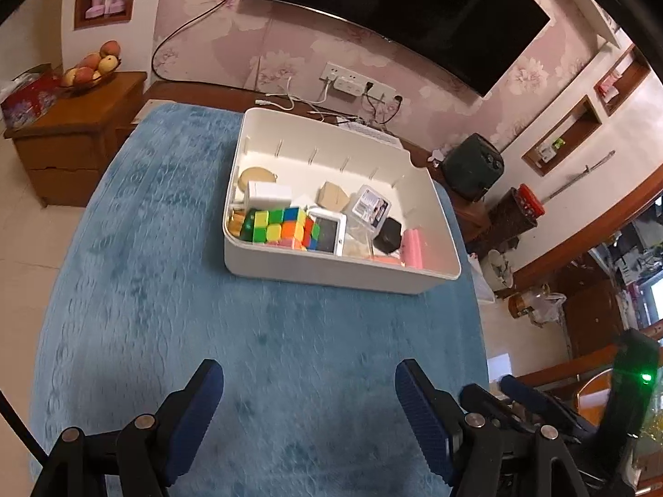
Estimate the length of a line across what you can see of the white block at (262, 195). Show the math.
Physical size ~ 5.7 cm
Endpoints: (245, 195), (292, 195)
Size in pixels = 292 - 245 = 47 px
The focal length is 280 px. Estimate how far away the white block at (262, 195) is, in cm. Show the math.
Distance = focal length * physical size / size in pixels = 280 * 5.7 / 47 = 34.0 cm
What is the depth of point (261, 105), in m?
0.962
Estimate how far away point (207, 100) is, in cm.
89.1
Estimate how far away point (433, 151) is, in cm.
126.5
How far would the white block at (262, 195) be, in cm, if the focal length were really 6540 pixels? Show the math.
Distance = focal length * physical size / size in pixels = 6540 * 5.7 / 47 = 793.1 cm
